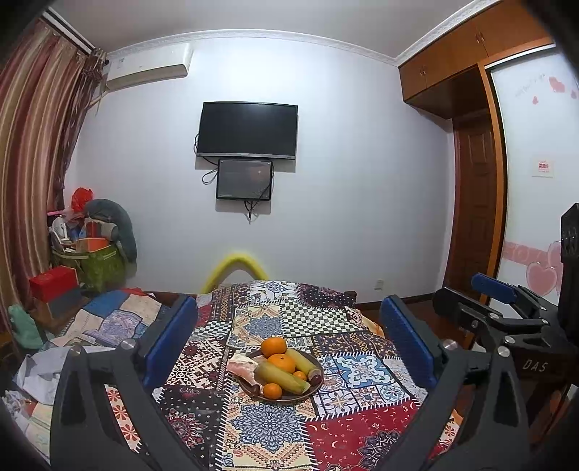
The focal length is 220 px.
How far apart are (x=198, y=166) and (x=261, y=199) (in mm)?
544

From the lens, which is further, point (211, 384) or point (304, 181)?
point (304, 181)

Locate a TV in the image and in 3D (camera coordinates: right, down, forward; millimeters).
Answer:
[248, 130], at (-300, -738, 1463)

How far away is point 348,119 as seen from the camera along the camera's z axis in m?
1.643

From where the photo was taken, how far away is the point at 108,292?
85.1cm

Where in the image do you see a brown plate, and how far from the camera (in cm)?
(293,398), 35.1 cm

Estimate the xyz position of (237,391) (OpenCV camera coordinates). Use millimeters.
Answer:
(-108, 322, 362)

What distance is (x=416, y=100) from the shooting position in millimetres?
1582

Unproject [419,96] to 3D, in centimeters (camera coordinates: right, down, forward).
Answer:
(119.3, -125.7, 150.2)

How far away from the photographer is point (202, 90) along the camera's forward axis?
4.636ft

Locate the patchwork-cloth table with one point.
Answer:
(362, 428)

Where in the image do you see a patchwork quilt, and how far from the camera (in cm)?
(109, 319), 69.3 cm

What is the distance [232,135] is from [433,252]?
2.197m

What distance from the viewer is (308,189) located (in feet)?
5.500

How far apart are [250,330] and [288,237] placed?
43.43 inches

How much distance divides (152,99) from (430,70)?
2.340 metres

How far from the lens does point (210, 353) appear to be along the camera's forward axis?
46.6 centimetres

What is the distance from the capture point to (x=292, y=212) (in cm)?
168.4

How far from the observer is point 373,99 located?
164.9cm

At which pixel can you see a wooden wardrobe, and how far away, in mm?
[470, 203], 1628 mm

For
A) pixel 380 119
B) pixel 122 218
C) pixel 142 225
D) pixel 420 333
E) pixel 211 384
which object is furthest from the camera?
pixel 380 119

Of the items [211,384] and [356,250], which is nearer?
[211,384]
